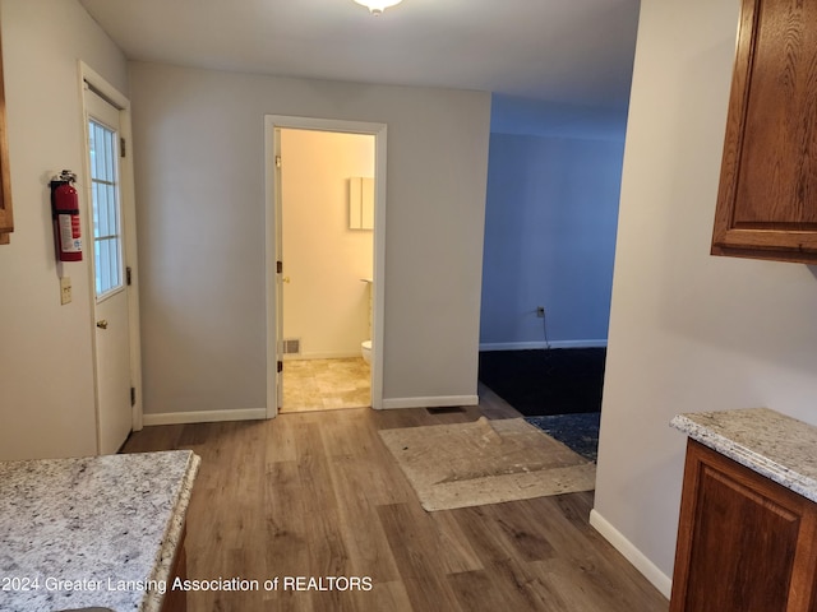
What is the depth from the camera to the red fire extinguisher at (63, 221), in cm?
208.8
